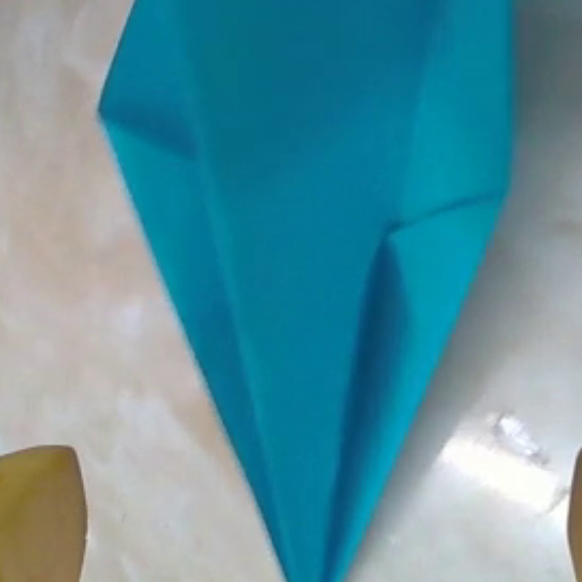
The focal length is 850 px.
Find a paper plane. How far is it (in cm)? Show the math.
Pixel: (324, 99)
Edges: (112, 146), (510, 165)
Span in the image = √((510 - 112)² + (165 - 146)²) = 398 px
Actual span ≈ 7.5 cm
Distance = focal length · actual span / span in the image = 850 · 7.5 / 398 = 16.0 cm
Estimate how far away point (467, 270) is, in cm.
15.2
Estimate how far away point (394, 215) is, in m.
0.166
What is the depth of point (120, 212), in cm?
22.9
